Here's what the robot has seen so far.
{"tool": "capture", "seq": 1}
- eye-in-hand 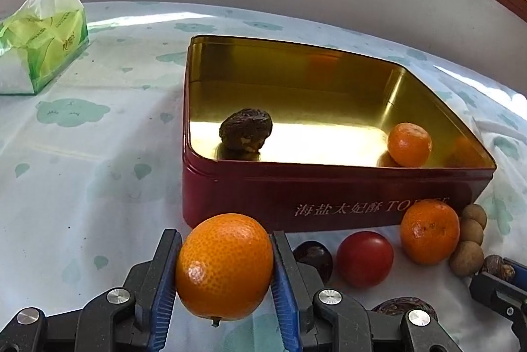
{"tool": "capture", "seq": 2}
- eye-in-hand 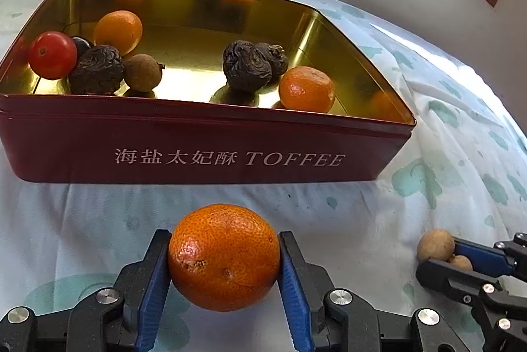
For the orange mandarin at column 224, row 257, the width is 0.040 m.
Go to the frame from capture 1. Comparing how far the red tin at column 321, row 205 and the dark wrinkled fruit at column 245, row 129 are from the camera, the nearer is the red tin.
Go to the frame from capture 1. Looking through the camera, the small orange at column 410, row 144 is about 0.213 m away.
